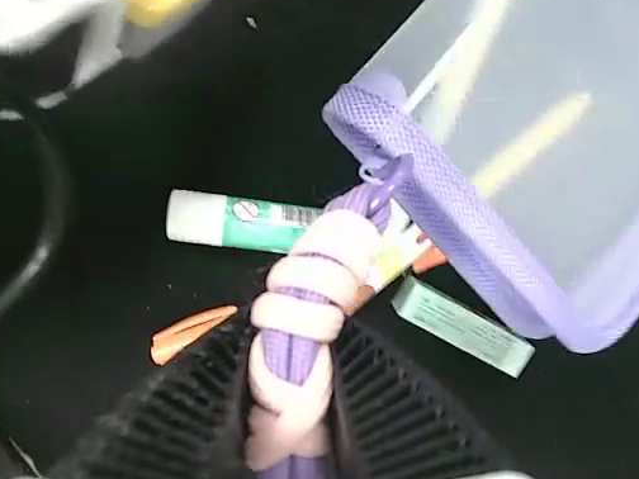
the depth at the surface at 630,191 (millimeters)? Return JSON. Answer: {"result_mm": 231}
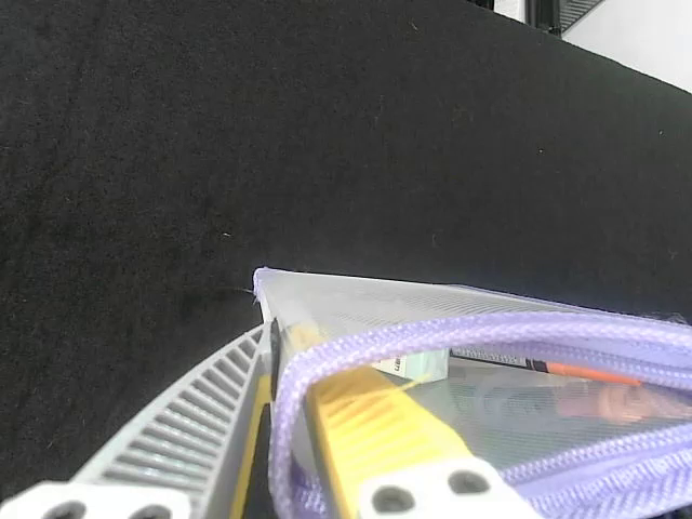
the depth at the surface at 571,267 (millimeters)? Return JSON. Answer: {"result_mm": 341}
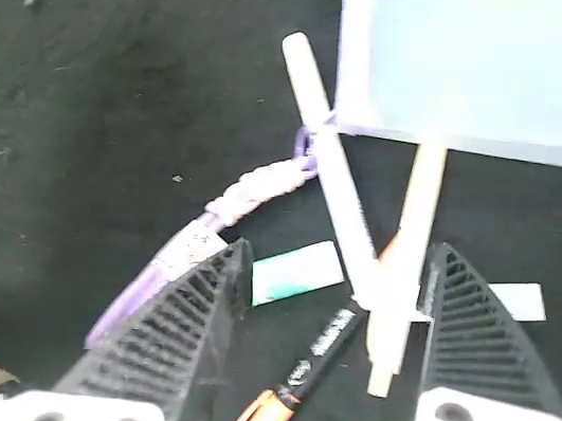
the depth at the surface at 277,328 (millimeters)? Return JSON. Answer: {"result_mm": 227}
